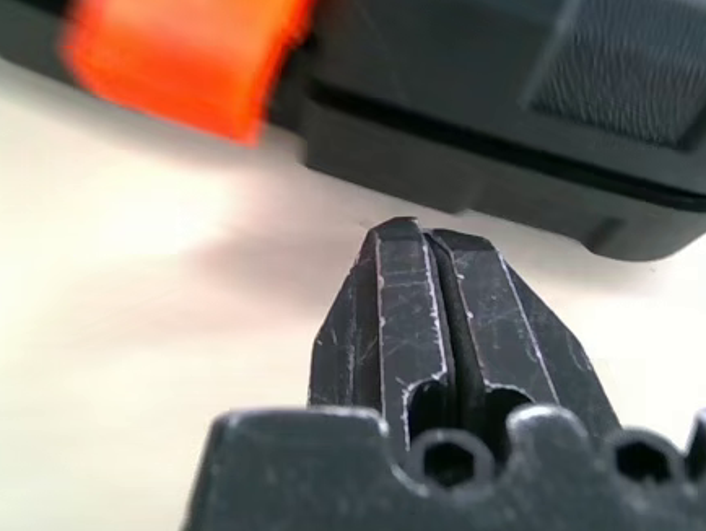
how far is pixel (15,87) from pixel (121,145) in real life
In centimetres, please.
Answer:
3.2 cm.
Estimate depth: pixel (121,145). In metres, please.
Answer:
0.148 m.
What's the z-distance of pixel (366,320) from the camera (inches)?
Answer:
2.8 in.
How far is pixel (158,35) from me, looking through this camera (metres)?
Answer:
0.090 m.
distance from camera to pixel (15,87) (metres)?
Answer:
0.154 m.
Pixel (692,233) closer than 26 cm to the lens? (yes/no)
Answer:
Yes.
